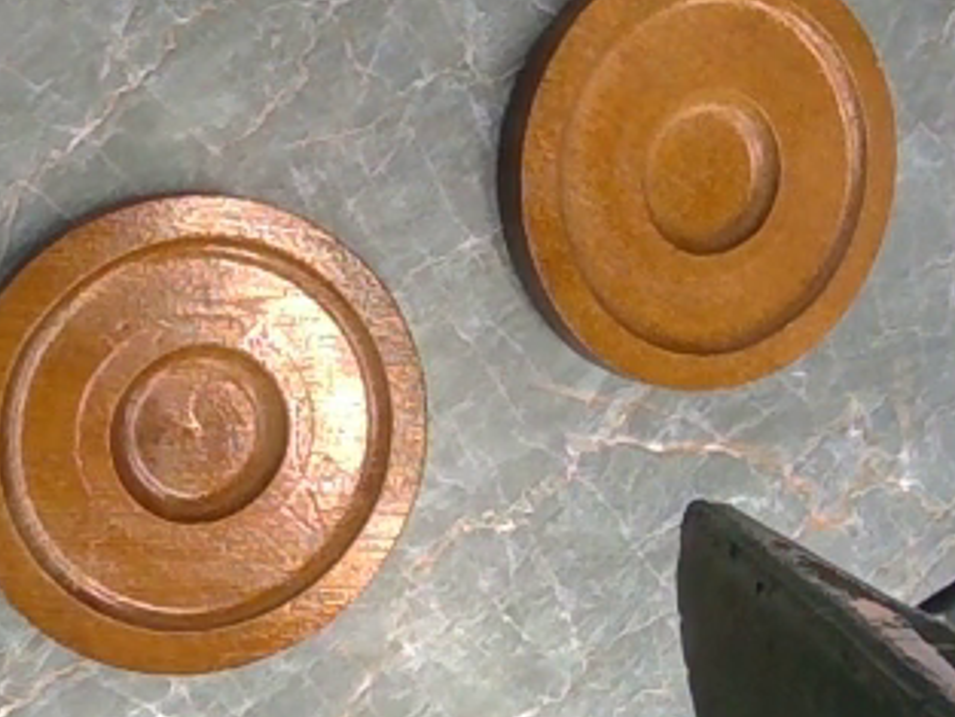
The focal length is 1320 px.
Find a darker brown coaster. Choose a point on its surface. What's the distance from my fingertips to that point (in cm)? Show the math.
Where the fingertips would meet: at (290, 529), depth ~ 14.9 cm
Darker brown coaster: at (193, 413), depth ~ 29.7 cm
Forward = object depth - fingertip depth = 29.7 - 14.9 = 14.8 cm
Right of the fingertips ~ -2.4 cm
Down from the fingertips ~ -0.7 cm
Total distance = sqrt(forward**2 + right**2 + down**2) = sqrt(14.8**2 + (-2.4)**2 + (-0.7)**2) = 15.0 cm
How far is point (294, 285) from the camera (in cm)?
29.8
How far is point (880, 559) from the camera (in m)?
0.37
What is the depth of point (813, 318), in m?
0.34
